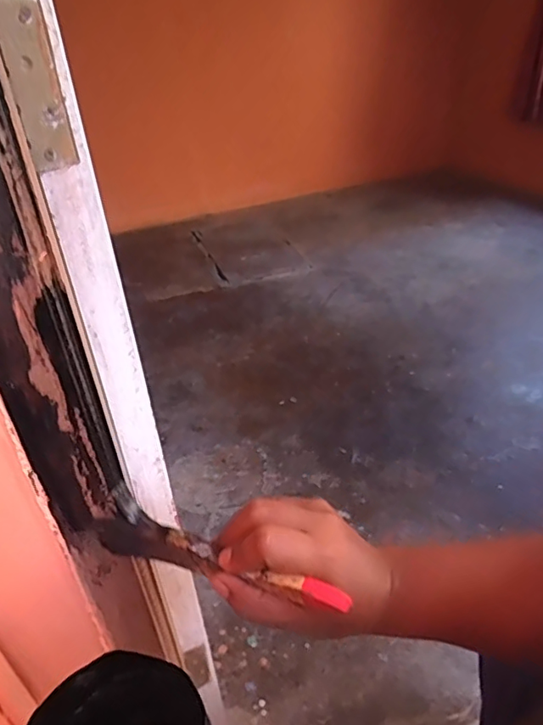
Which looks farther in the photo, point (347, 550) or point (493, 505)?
point (493, 505)

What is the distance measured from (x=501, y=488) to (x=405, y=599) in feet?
3.344

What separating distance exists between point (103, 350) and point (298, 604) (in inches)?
9.56

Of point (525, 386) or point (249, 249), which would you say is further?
point (249, 249)

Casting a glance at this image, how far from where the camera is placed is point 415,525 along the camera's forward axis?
1.188m

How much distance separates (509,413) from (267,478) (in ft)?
2.295

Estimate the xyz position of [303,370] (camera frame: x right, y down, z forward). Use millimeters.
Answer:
(102, 26, 1681)

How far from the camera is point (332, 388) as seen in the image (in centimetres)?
166.1

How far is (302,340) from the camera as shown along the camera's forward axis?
196.0cm

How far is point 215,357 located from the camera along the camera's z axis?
1.855 metres

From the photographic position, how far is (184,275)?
2.341m

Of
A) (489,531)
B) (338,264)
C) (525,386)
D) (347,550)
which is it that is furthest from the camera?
(338,264)

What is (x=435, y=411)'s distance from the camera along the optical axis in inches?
58.48

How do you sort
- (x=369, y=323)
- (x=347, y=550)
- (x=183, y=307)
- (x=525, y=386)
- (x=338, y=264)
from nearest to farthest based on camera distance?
(x=347, y=550), (x=525, y=386), (x=369, y=323), (x=183, y=307), (x=338, y=264)

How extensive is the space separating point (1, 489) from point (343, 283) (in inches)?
78.03

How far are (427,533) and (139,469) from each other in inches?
33.84

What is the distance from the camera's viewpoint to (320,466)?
1.380m

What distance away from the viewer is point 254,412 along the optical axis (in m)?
1.589

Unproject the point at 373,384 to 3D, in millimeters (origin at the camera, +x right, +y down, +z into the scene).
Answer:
(316, 69, 1622)

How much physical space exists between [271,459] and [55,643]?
1051 mm

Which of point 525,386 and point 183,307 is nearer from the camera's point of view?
point 525,386

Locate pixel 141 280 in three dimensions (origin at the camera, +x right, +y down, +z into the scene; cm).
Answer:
(-58.0, -36.4, 233.7)

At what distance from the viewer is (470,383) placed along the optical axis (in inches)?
61.38
